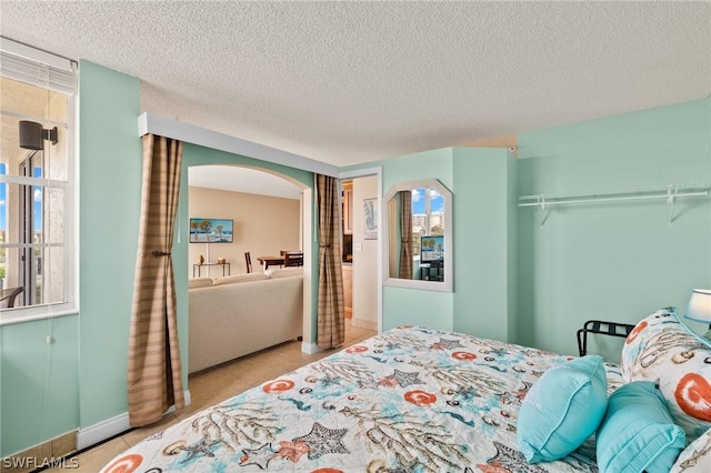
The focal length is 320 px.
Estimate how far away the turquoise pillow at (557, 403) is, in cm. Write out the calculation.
Endpoints: (562, 361), (562, 458)
Physical size ≈ 31.5 cm
Apparent size = 458 − 361 = 97 px
Distance = focal length × physical size / apparent size = 320 × 31.5 / 97 = 103.9 cm
